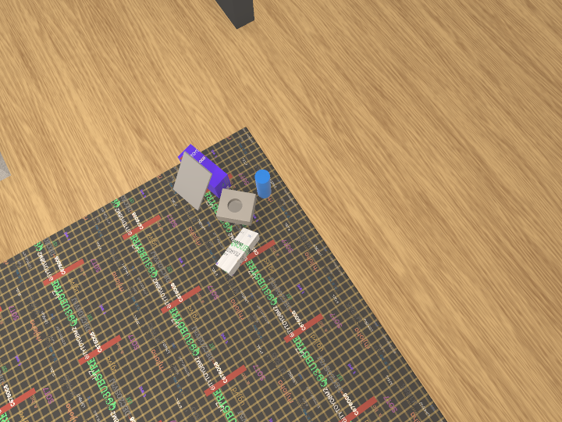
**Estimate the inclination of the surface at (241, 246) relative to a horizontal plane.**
49°.

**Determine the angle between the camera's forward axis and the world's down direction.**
17°.

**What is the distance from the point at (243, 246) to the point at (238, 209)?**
3.1 in.

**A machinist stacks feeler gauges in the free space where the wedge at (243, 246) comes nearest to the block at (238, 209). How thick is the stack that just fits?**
0.2 in.

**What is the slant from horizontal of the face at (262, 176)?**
0°.

